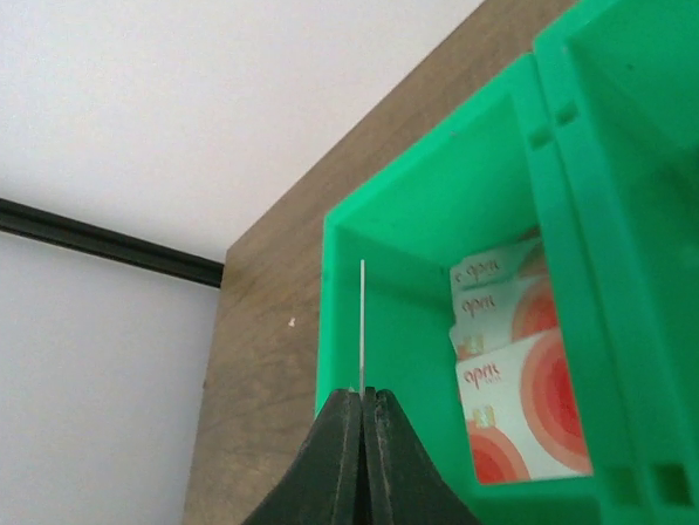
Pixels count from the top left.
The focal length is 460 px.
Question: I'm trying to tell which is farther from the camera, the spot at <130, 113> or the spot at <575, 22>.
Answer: It would be the spot at <130, 113>.

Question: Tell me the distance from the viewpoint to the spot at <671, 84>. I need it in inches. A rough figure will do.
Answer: It's about 5 in away.

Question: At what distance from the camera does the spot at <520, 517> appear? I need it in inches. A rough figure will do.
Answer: 7 in from the camera.

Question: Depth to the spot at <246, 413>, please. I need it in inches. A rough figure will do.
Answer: That's 17 in.

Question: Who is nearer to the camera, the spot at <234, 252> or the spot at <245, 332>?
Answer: The spot at <245, 332> sits closer.

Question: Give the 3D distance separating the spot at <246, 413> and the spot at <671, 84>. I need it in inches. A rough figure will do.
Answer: Around 16 in, point to point.

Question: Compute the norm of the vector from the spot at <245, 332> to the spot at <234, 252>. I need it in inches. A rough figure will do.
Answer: About 6 in, straight-line.

